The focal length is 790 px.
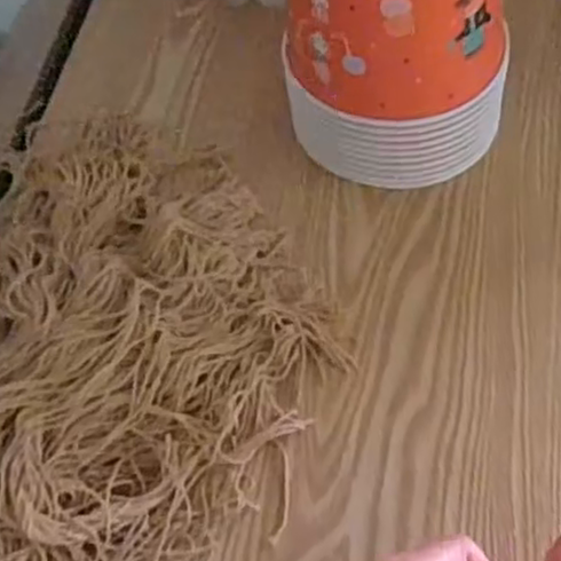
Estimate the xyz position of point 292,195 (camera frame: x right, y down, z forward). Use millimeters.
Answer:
(10, -66, 606)

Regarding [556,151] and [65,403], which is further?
[556,151]

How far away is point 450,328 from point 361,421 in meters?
0.090

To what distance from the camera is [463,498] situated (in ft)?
1.539

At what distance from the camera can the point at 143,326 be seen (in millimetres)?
496

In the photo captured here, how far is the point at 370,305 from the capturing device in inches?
21.56

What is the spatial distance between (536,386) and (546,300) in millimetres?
65

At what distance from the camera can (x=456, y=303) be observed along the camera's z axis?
539 mm

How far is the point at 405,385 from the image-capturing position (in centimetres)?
51.4

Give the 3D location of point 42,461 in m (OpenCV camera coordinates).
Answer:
(-0.132, 0.101, 0.461)

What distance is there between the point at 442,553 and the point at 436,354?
216 millimetres

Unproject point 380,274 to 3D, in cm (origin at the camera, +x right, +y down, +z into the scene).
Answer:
(7.2, -0.5, 56.0)

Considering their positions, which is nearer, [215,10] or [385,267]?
[385,267]

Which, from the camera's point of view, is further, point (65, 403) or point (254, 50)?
point (254, 50)

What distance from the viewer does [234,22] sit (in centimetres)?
70.2

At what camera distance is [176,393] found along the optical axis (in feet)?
1.607

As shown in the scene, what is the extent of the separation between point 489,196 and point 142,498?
32.0 centimetres

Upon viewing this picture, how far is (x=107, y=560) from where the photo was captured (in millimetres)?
471

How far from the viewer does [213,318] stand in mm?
511

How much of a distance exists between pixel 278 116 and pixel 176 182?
4.12 inches

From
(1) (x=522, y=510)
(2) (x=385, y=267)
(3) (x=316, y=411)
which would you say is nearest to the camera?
(1) (x=522, y=510)

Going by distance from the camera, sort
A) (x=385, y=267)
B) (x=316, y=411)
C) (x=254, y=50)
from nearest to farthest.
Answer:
(x=316, y=411) < (x=385, y=267) < (x=254, y=50)

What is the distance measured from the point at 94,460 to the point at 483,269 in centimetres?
28.4
